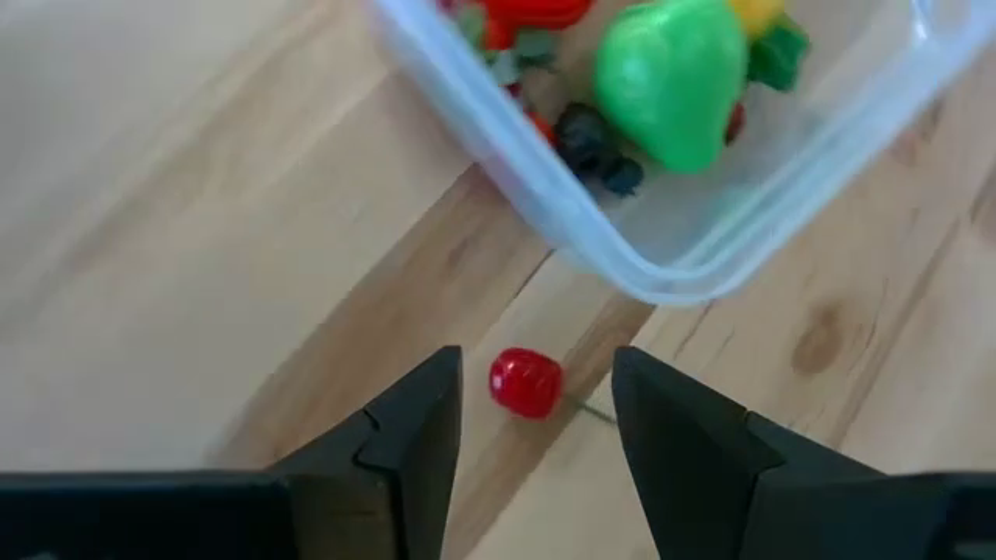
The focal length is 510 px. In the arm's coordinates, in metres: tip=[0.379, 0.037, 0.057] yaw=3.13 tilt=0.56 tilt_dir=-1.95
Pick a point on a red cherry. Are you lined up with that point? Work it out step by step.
Red cherry: at (526, 374)
Where the gripper would land: (497, 371)
Error right in the picture ≈ 0.009 m
Error up in the picture ≈ -0.001 m
Picture right, in the arm's axes = (cos(yaw), sin(yaw)) = (cos(3.13), sin(3.13)) = (-1.000, 0.012)
Picture up, in the arm's axes = (-sin(yaw), cos(yaw)) = (-0.012, -1.000)
Move = error right × picture right + error up × picture up = 0.009 × (-1.000, 0.012) + (-0.001) × (-0.012, -1.000) = (-0.009, 0.001) m
Target = tip + move = (0.379, 0.037) + (-0.009, 0.001) = (0.370, 0.038) m
Length of the move = √((-0.009)² + 0.001²) = 0.009 m
Lined up (within 0.02 m)? 0.009 < 0.02, so yes
